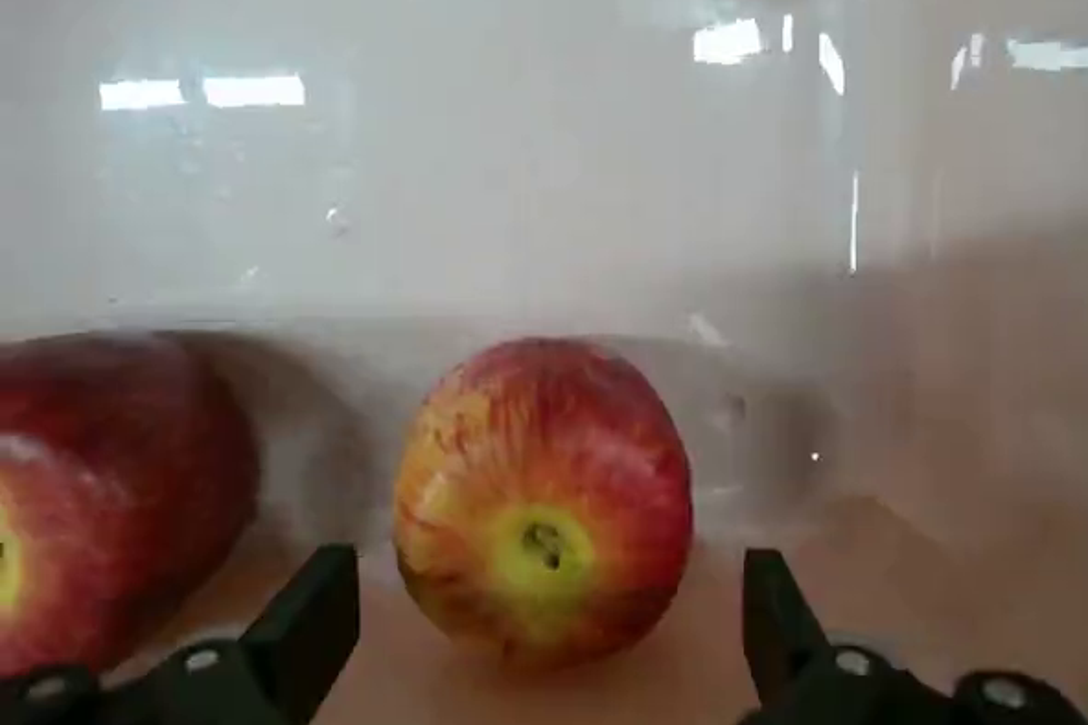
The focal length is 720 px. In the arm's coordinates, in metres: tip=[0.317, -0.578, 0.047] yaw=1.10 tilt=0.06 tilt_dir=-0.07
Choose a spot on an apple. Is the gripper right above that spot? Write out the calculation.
Apple: at (542, 492)
Where the gripper would land: (554, 563)
Offset right in the image ≈ -0.001 m
Offset up in the image ≈ 0.024 m
Image right, in the arm's axes = (cos(yaw), sin(yaw)) = (cos(1.10), sin(1.10)) = (0.454, 0.891)
Image up, in the arm's axes = (-sin(yaw), cos(yaw)) = (-0.891, 0.454)
Move = offset right * image right + offset up * image up = -0.001 * (0.454, 0.891) + 0.024 * (-0.891, 0.454) = (-0.022, 0.010) m
Goal = tip + move = (0.317, -0.578) + (-0.022, 0.010) = (0.295, -0.568) m
Distance to move = sqrt((-0.022)^2 + 0.010^2) = 0.024 m
Lined up (within 0.02 m)? 0.024 >= 0.02, so no
